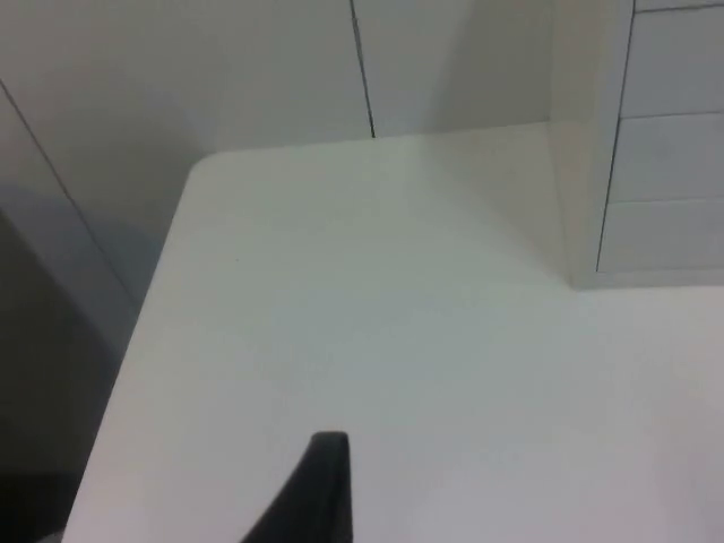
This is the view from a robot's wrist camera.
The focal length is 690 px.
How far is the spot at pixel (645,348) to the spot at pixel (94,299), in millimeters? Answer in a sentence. The direct distance between the spot at pixel (645,348) and the spot at pixel (94,299) works out to 795 mm.
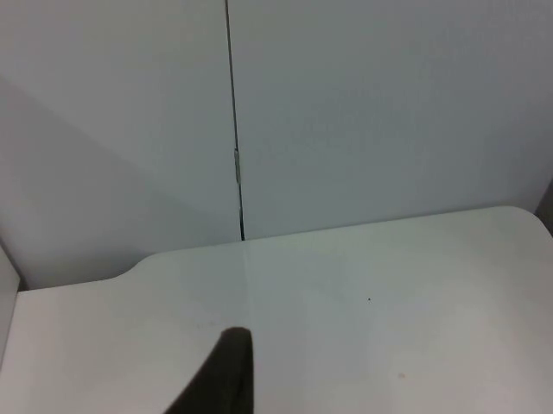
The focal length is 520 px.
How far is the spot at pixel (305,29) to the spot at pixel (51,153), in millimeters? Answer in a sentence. The direct distance between the spot at pixel (305,29) and the spot at pixel (51,153) works out to 270 mm.
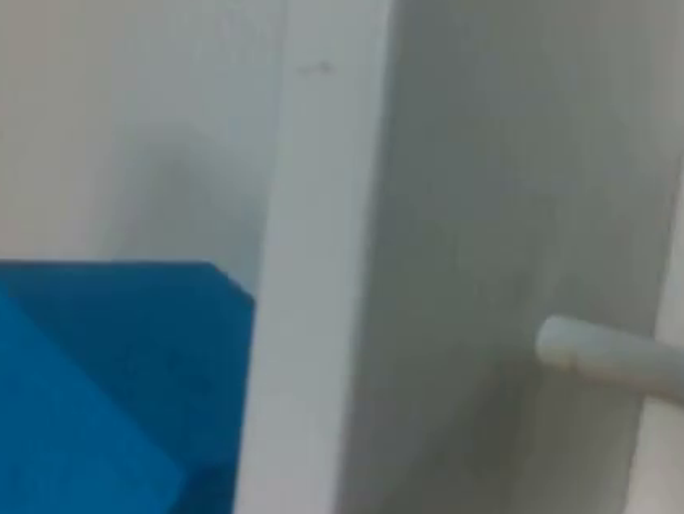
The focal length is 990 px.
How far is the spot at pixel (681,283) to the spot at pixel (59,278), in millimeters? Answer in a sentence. The direct distance between the spot at pixel (681,283) and the spot at pixel (59,278) works out to 91 mm.
